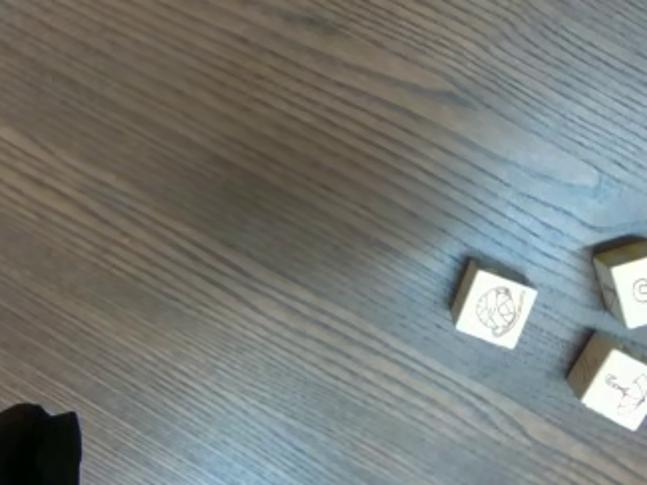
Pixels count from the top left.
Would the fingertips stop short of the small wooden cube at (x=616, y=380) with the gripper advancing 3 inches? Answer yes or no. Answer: yes
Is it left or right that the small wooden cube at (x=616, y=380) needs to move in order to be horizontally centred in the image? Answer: left
